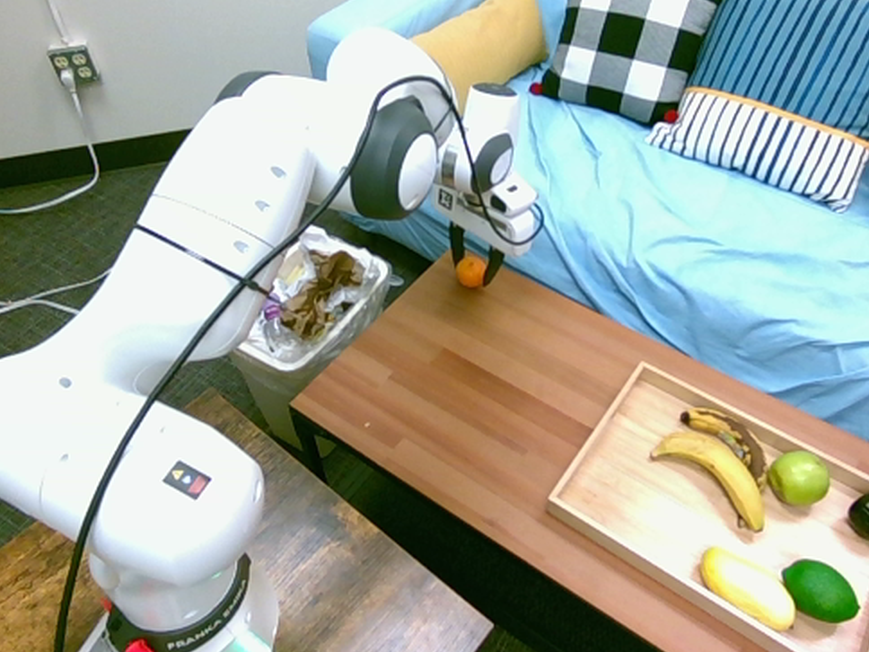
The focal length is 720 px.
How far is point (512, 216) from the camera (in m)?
1.110
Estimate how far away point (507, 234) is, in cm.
115.1
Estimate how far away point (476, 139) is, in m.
1.002
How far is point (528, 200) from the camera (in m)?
1.123
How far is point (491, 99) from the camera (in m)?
1.027
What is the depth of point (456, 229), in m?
1.246
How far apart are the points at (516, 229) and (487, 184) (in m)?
0.134
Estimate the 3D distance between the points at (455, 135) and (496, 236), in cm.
40.2
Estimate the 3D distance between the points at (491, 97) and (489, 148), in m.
0.084
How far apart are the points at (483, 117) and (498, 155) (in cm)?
6.2
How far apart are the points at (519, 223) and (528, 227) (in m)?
0.024
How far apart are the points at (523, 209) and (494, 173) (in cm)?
12.8
